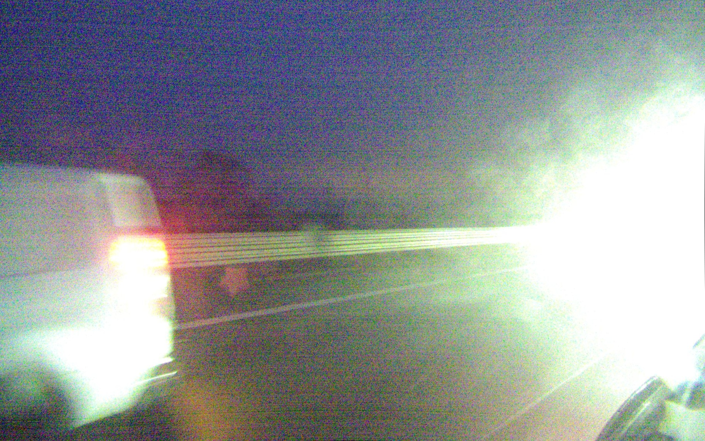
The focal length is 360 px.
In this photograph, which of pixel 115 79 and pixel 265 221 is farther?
pixel 265 221

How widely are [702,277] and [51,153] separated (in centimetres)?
1312

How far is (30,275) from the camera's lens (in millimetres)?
1936

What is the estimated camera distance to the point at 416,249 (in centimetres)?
1376

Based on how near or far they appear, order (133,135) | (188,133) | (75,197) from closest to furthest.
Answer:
(75,197), (133,135), (188,133)

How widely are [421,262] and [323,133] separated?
1042 cm

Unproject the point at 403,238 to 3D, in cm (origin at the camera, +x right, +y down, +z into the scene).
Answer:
(195, 74, 1269)

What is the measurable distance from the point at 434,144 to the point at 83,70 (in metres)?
2.03

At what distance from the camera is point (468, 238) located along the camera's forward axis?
15173mm

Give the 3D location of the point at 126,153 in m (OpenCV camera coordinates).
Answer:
(-1.42, -0.39, 2.34)

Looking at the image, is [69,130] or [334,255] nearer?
[69,130]

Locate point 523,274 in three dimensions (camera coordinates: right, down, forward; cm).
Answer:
(460, 147, 953)

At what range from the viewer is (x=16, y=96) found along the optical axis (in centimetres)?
196

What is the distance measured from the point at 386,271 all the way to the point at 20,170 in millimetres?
8797

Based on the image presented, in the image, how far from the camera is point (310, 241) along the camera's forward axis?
10.3m

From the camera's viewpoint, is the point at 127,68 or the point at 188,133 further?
the point at 188,133

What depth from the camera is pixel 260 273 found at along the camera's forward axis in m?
9.41

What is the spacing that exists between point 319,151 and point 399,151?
694 mm

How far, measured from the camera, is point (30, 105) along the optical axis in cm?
199

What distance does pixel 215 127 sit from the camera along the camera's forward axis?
2.58 m

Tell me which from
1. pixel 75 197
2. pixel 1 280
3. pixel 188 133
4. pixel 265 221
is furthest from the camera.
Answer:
pixel 265 221

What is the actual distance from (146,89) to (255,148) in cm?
82

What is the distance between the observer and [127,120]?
2264mm
